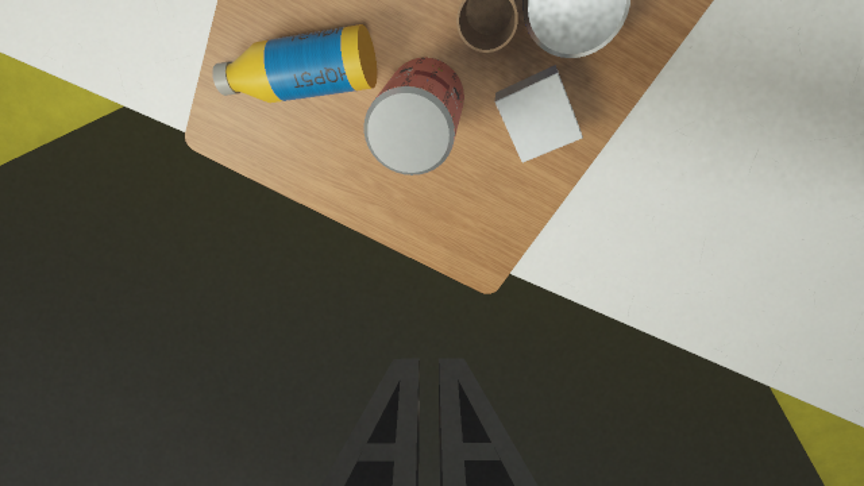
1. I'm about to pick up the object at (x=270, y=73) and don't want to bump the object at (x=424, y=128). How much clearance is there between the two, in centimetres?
1.0cm
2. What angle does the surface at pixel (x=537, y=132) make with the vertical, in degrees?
90 degrees
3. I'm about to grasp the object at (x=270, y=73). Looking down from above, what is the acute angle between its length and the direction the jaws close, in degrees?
10 degrees
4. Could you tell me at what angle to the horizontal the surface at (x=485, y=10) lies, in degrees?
0 degrees
